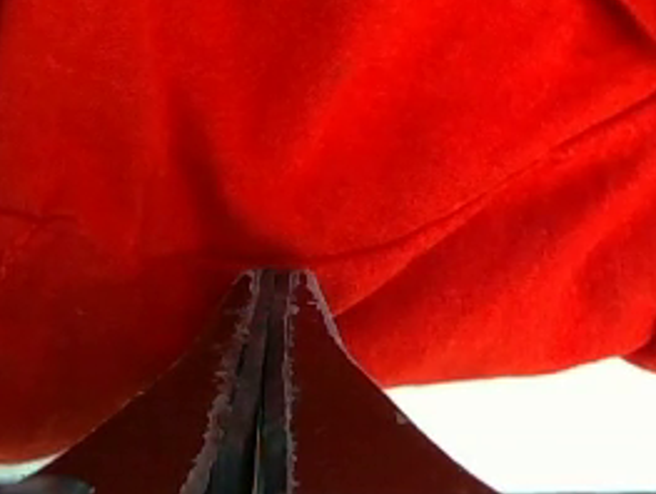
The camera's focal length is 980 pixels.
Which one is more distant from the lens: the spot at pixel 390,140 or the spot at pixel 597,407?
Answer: The spot at pixel 597,407
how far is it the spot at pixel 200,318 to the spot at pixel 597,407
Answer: Around 9.2 centimetres
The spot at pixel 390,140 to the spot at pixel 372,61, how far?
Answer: Around 1.3 centimetres
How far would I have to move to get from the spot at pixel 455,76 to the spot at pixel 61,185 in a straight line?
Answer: Around 6.2 centimetres
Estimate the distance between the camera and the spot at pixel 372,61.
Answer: Around 14.1 centimetres
